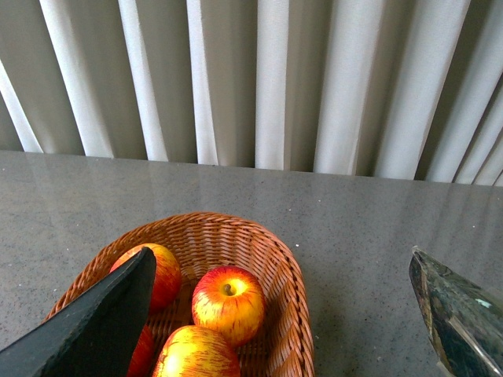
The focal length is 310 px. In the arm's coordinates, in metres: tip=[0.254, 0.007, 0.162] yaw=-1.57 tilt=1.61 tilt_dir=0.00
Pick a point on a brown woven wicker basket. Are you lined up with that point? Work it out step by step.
Brown woven wicker basket: pixel (287, 275)
Where the gripper would land if it went straight down: below the picture
Gap right in the picture: about 0.034 m
Gap up in the picture: about 0.169 m
Picture right, in the arm's axes = (cos(yaw), sin(yaw)) = (cos(-1.57), sin(-1.57)) = (0.001, -1.000)
Picture up, in the arm's axes = (-sin(yaw), cos(yaw)) = (1.000, 0.001)
Move = gap right * picture right + gap up * picture up = 0.034 * (0.001, -1.000) + 0.169 * (1.000, 0.001) = (0.169, -0.034) m
New position = tip + move = (0.254, 0.007) + (0.169, -0.034) = (0.423, -0.027) m
Distance to move = sqrt(0.169^2 + (-0.034)^2) = 0.172 m
Lined up (within 0.02 m)? 0.172 >= 0.02, so no
